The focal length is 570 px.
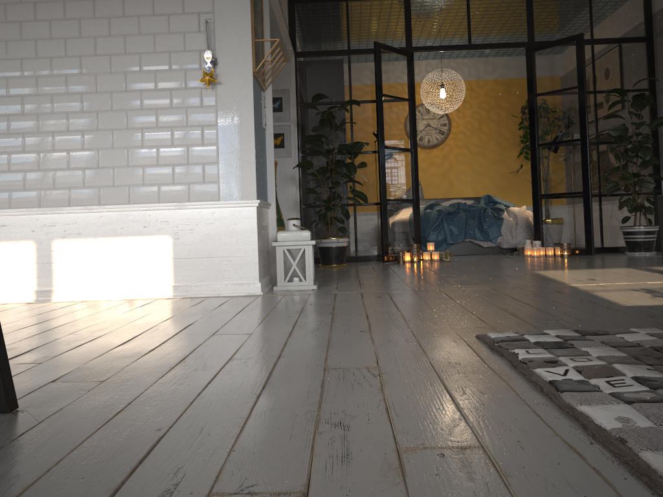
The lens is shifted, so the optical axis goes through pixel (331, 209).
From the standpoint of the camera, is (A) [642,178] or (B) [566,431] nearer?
(B) [566,431]

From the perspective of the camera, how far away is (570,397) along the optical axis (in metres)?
1.26

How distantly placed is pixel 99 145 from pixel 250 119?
3.19ft

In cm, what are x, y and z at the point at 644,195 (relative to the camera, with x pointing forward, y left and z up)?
(631, -345, 15)

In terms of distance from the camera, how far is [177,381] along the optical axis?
1603 millimetres

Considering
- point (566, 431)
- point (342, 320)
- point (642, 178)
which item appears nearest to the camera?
point (566, 431)

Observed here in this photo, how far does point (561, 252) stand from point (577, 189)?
2.25 ft

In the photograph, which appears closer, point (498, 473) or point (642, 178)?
point (498, 473)

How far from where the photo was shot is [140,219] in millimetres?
3636

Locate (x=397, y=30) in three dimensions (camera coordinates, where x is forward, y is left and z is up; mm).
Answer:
(6429, -738, 2013)

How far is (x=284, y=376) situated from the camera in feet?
5.34

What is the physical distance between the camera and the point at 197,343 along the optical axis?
6.96 feet

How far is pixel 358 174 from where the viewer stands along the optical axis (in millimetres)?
6399

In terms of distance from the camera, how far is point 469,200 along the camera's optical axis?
8.20m

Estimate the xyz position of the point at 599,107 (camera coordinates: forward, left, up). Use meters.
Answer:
(6.35, -2.97, 1.13)

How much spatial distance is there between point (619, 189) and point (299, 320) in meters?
4.67

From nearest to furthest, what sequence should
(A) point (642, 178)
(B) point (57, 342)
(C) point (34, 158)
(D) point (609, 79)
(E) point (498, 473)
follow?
(E) point (498, 473), (B) point (57, 342), (C) point (34, 158), (A) point (642, 178), (D) point (609, 79)

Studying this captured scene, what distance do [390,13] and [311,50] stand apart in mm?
985

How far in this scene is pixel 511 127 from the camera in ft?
29.6

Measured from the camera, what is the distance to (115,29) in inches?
143

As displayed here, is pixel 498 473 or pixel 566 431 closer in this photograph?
pixel 498 473

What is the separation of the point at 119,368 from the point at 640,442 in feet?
4.71

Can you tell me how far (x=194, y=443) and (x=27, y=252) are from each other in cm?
302
